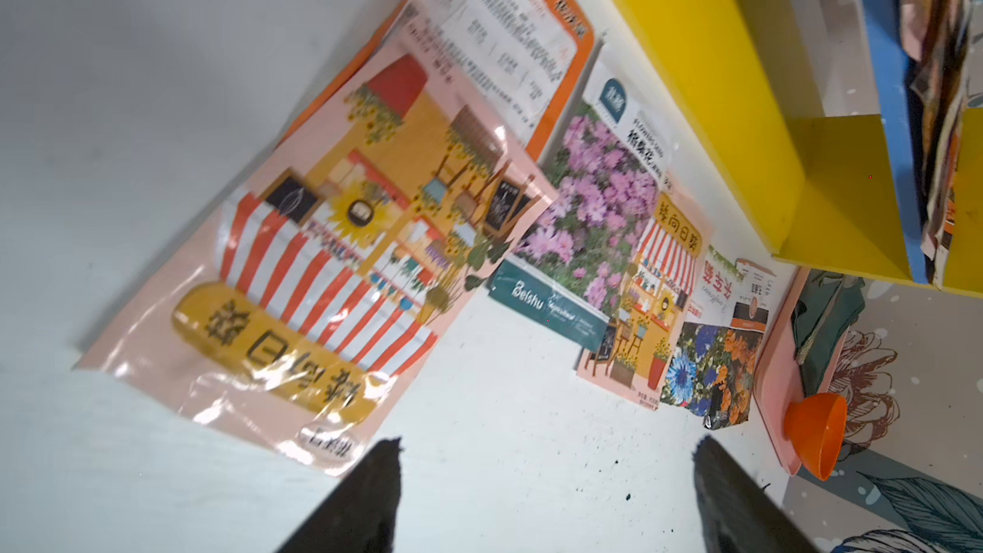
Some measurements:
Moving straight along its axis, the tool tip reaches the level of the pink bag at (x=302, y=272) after 8.1cm.
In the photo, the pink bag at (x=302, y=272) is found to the left of the gripper.
